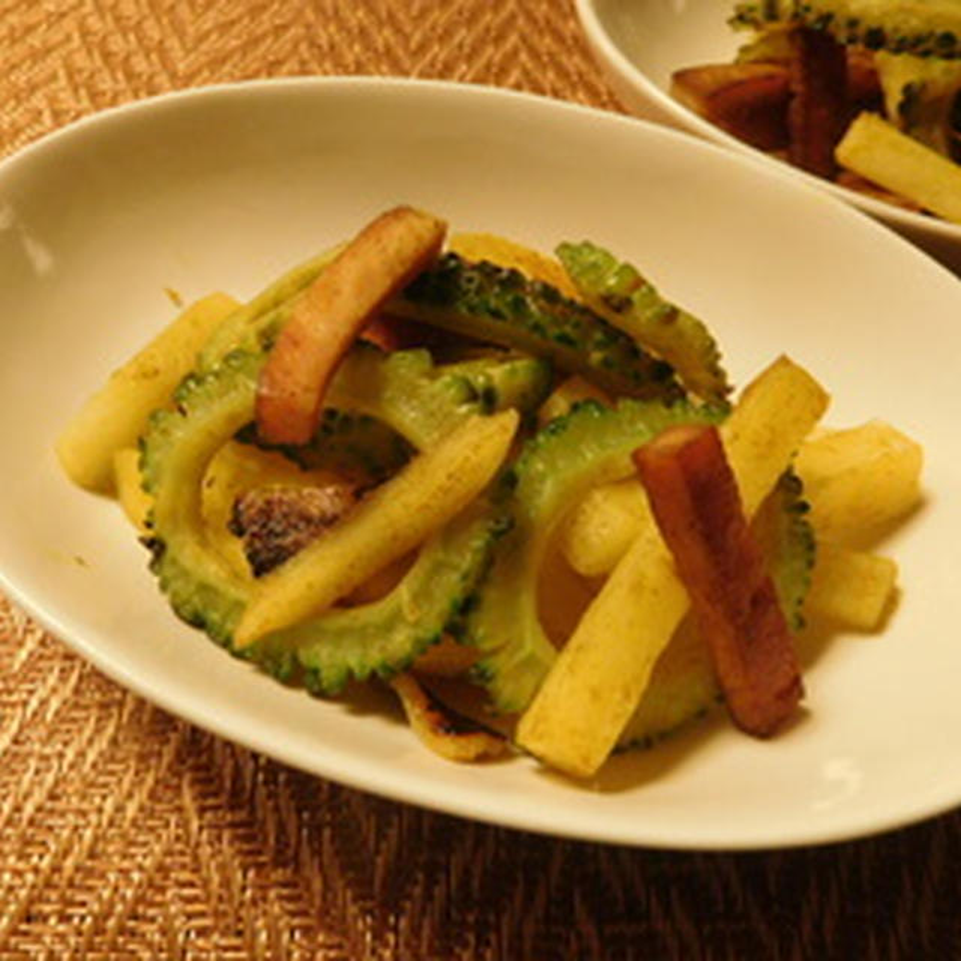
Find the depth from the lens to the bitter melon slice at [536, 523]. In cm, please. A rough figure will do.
Approx. 29 centimeters

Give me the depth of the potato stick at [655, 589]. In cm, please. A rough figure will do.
Approx. 29 centimeters

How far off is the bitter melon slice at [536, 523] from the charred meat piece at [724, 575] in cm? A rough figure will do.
Approx. 3 centimeters

